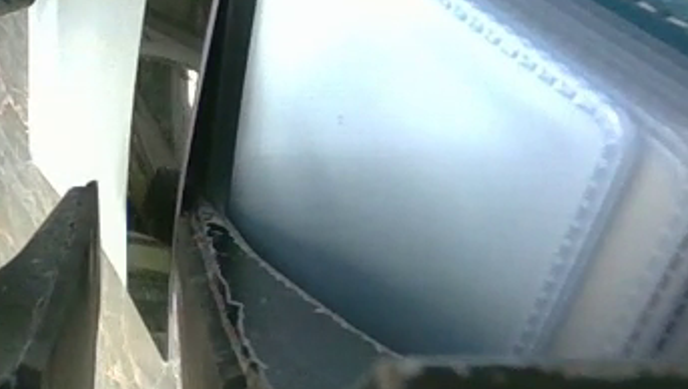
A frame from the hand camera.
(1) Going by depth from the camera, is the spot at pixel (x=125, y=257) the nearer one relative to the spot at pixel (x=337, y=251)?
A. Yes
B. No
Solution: B
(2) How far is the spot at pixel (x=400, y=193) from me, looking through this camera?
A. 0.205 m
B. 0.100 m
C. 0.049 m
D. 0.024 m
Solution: B
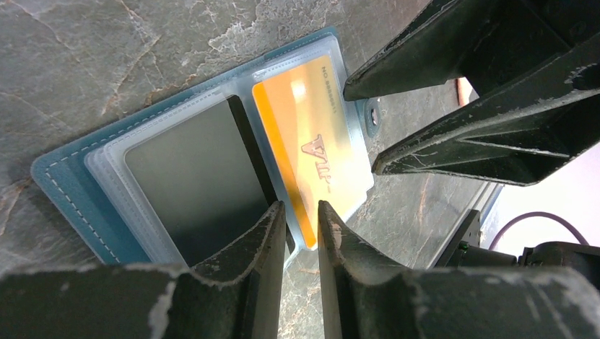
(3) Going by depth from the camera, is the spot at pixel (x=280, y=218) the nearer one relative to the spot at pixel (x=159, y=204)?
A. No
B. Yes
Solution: A
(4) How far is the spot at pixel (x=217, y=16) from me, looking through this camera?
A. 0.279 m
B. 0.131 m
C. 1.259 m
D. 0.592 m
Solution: B
